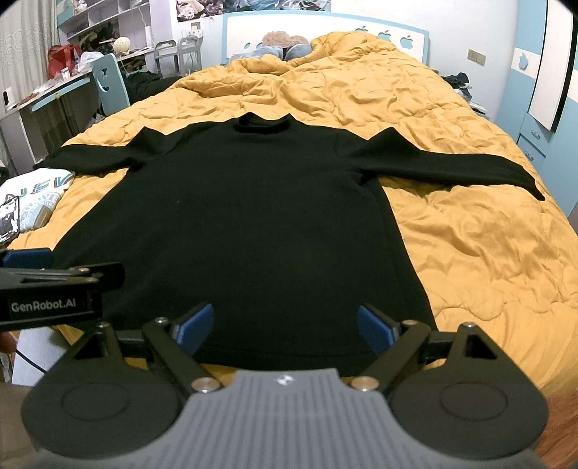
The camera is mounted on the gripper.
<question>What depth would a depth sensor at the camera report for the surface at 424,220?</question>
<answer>38.4cm</answer>
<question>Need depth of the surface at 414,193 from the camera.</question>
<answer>49.1cm</answer>
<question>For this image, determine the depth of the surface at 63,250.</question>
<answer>29.6cm</answer>
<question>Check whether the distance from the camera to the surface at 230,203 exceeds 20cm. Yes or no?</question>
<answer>Yes</answer>
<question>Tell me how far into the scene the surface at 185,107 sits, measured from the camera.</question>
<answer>84.2cm</answer>
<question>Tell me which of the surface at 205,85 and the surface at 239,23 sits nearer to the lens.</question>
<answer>The surface at 205,85</answer>
